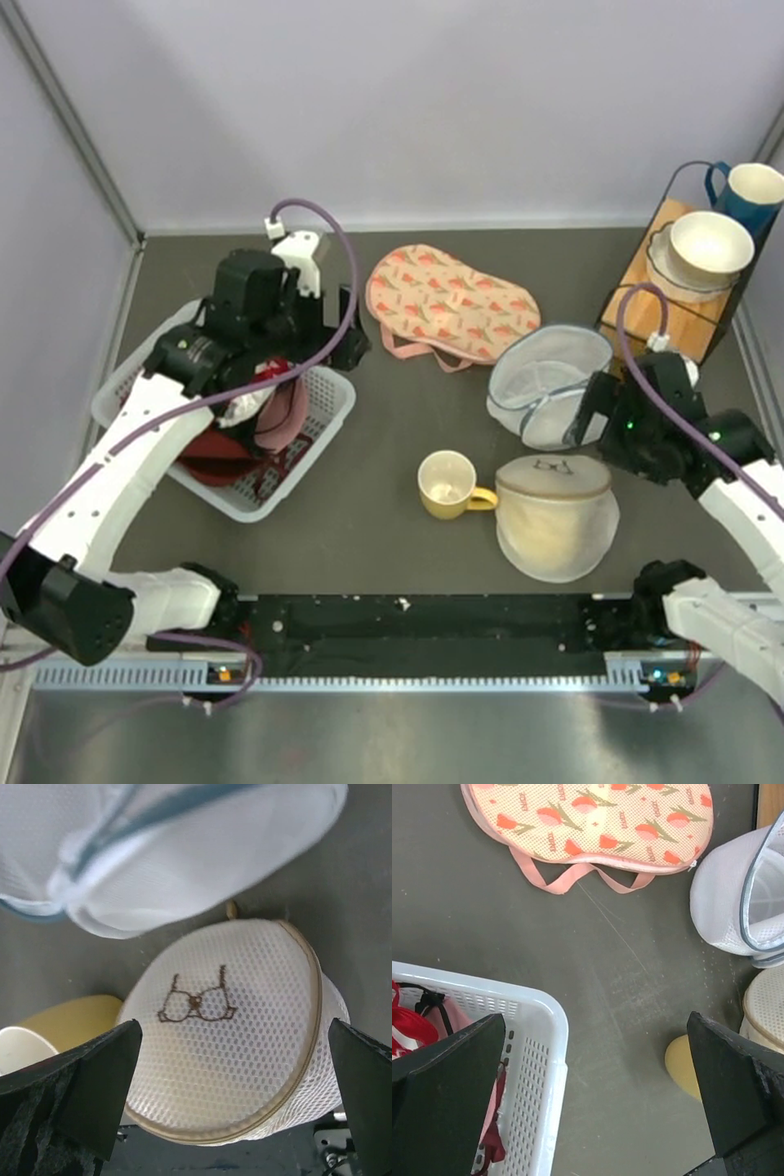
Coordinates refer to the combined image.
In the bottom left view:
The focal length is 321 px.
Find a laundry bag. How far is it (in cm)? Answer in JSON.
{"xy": [225, 1045], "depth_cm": 19.7}
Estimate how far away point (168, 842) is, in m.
0.13
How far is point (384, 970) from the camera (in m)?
0.26
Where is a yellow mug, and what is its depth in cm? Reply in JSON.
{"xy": [55, 1028], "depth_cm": 25.4}
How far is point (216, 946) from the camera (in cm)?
23.1
